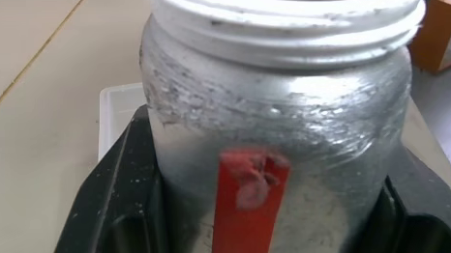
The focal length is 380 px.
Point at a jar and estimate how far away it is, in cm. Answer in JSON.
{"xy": [277, 71], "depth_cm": 5.2}
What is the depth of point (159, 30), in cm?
5.8
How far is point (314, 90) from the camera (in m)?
0.053
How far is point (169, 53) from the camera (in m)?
0.056
